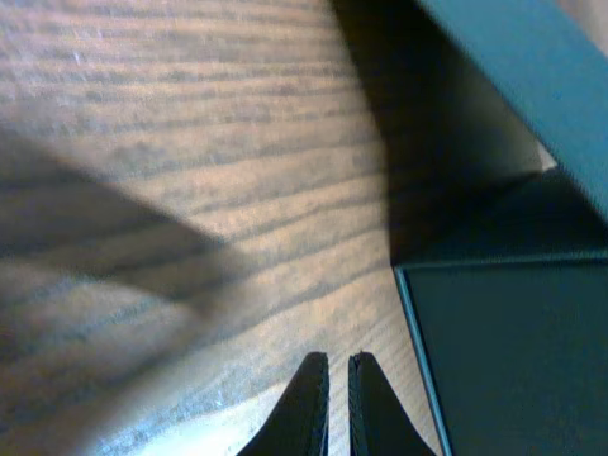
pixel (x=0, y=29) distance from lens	9.2cm.
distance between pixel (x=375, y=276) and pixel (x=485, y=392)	6.1cm.
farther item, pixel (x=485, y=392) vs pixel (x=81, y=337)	Pixel (x=485, y=392).
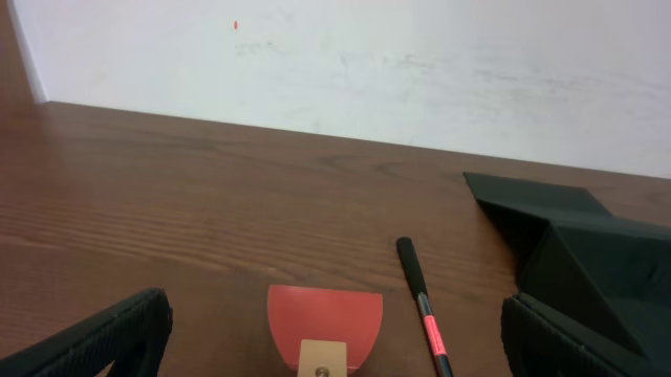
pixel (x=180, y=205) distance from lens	40.3cm.
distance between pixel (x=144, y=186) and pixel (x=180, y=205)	6.7cm.
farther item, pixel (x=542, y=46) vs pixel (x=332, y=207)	Pixel (x=542, y=46).
